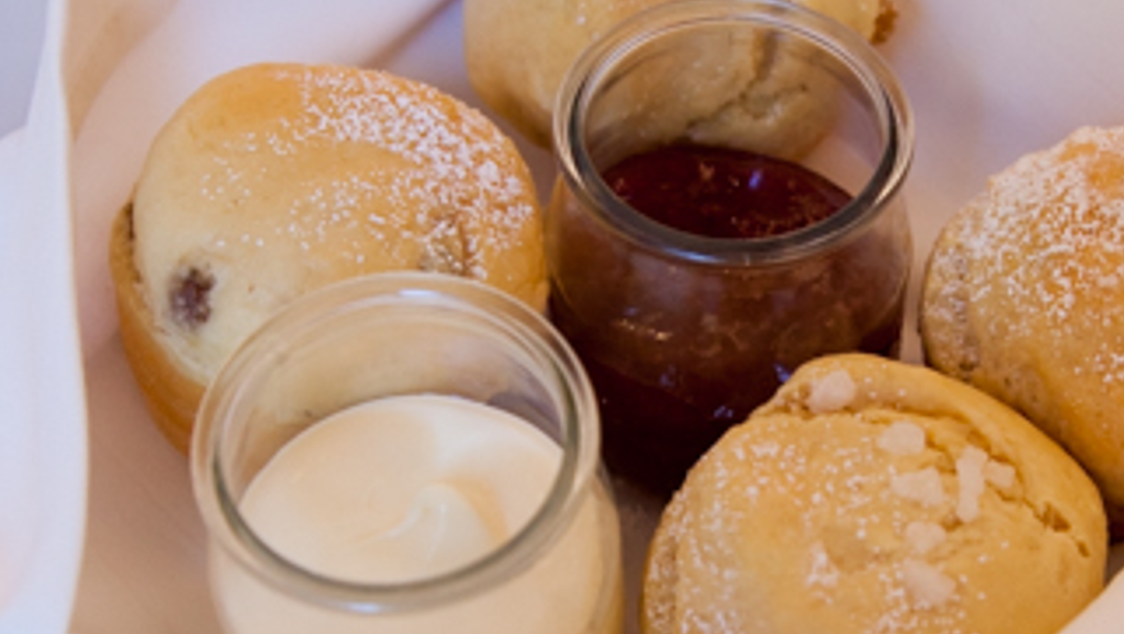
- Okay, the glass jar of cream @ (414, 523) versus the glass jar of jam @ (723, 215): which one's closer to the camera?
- It looks like the glass jar of cream is nearer.
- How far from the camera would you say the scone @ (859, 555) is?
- The scone @ (859, 555) sits about 37.4 centimeters away.
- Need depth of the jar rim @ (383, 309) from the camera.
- Its depth is about 38.8 centimeters.
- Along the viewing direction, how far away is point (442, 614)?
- About 36.1 centimeters from the camera.
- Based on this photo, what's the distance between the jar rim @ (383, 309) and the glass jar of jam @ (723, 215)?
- approx 6.5 centimeters
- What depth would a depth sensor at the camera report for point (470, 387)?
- It's 40.0 centimeters away.
